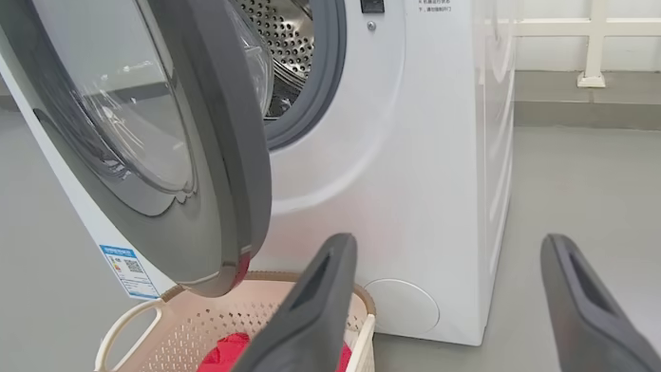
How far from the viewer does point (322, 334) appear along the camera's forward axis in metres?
0.085

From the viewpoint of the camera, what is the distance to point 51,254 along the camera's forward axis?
1126 mm

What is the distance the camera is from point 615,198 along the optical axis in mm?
885

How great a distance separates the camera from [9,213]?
1.347 m

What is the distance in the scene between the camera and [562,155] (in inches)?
42.56

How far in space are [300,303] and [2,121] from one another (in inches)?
93.24

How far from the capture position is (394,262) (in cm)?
58.8

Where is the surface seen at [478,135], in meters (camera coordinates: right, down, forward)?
(0.152, -0.054, 0.471)

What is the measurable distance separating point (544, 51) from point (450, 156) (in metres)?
1.064

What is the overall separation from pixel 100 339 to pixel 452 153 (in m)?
0.688

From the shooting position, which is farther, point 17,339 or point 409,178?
point 17,339

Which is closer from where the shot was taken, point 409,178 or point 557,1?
point 409,178

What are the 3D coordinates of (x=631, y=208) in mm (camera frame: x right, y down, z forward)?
(603, 42, 847)

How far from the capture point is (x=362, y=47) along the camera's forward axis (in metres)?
0.481

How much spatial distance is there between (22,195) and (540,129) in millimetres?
1419

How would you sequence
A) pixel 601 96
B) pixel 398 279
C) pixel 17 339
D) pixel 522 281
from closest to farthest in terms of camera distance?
pixel 398 279
pixel 522 281
pixel 17 339
pixel 601 96

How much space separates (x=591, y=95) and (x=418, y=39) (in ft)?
3.225

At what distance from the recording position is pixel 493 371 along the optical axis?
1.994 ft

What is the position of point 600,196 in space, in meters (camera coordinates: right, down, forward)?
(0.568, 0.020, 0.902)

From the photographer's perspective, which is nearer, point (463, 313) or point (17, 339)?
point (463, 313)

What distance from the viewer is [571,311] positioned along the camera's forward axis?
0.079 m

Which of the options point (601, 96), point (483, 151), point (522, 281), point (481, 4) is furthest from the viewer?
point (601, 96)

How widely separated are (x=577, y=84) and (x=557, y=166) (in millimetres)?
353
